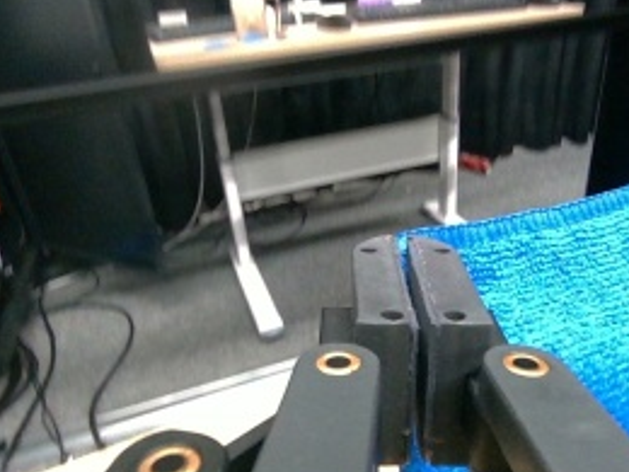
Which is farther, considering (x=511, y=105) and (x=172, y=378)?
(x=511, y=105)

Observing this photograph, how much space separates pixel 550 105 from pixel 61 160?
6.557 ft

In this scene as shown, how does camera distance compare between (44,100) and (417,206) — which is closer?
(44,100)

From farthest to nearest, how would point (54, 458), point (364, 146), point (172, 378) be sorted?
1. point (364, 146)
2. point (172, 378)
3. point (54, 458)

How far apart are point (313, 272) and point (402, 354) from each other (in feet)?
5.251

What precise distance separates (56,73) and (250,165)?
0.540 meters

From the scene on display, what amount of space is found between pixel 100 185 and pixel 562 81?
1.974 meters

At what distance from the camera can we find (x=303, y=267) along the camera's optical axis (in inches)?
66.92

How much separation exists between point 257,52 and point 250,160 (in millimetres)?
581

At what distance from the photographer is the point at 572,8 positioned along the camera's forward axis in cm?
121.8

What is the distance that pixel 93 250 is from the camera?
161.7cm

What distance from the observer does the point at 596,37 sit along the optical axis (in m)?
2.254

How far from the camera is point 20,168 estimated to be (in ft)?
5.326

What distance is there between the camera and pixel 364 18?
1.229 m

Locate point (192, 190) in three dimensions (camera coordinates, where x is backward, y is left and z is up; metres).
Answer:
(-1.900, 0.429, 0.162)

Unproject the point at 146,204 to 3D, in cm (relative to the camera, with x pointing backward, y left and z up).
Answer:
(-139.6, 43.3, 8.1)

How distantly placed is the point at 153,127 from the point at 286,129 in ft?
1.534

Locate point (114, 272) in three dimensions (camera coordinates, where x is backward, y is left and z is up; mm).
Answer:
(-1789, 661, -122)

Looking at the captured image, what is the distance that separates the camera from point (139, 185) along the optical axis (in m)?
1.374

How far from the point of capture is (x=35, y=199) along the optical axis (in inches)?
65.55

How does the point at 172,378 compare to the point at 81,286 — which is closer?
the point at 172,378

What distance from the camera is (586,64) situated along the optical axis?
7.543ft

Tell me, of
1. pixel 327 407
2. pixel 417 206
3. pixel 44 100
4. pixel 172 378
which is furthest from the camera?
pixel 417 206
